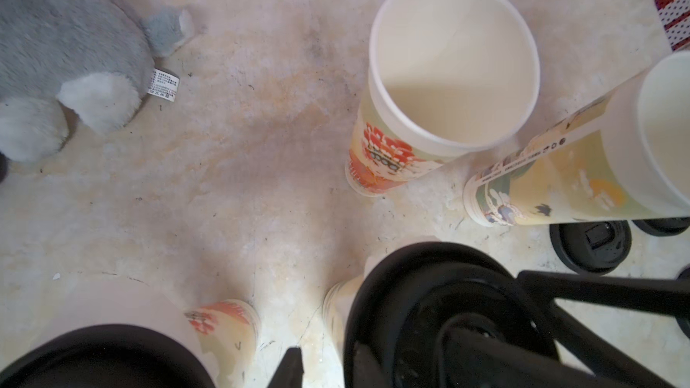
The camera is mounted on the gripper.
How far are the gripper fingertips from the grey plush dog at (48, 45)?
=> The grey plush dog at (48, 45) is 28.7 centimeters away.
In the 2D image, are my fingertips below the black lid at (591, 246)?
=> Yes.
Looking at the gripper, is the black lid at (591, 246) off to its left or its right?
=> From what I can see, right.
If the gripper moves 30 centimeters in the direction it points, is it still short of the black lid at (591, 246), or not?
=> No.
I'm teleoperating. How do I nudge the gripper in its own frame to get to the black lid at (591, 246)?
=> The fingertips will meet the black lid at (591, 246) after a gripper-frame move of 29.8 centimeters right, 7.3 centimeters down and 18.1 centimeters forward.
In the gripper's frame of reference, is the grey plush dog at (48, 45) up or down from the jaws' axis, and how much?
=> In the end effector's frame, the vertical correction needed to align with the grey plush dog at (48, 45) is 10.6 centimeters up.
